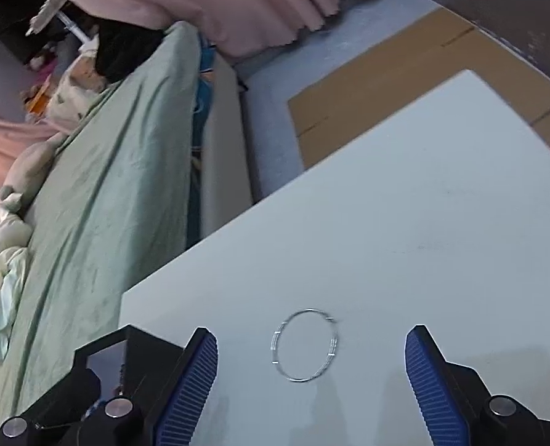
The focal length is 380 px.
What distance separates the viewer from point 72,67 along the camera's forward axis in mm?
1568

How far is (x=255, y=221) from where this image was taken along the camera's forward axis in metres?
0.34

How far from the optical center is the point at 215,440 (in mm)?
245

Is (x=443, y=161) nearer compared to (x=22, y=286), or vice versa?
(x=443, y=161)

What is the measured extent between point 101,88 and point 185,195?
1.27 meters

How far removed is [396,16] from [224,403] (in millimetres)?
1439

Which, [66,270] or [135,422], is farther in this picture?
[66,270]

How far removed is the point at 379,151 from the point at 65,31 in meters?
2.86

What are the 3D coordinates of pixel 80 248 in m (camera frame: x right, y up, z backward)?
(-0.371, -0.044, -0.652)

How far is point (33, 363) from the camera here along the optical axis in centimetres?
56.3

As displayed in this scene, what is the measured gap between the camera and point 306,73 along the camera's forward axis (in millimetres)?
1402

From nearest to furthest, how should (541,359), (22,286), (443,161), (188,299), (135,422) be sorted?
1. (135,422)
2. (541,359)
3. (443,161)
4. (188,299)
5. (22,286)

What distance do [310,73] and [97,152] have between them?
33.19 inches

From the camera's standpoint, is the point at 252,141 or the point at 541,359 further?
the point at 252,141

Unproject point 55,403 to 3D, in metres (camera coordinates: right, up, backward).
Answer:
(-0.096, -0.075, -0.129)

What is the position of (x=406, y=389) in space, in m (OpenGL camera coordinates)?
(0.070, -0.091, -0.183)

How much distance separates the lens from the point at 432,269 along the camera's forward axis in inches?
8.27

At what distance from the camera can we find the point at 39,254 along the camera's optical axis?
2.990 feet

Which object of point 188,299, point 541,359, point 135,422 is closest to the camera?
point 135,422

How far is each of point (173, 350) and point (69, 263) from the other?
465 millimetres

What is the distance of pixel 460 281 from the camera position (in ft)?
0.64

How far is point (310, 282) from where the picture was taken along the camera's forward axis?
267 mm

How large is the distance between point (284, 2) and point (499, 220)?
1.51 m
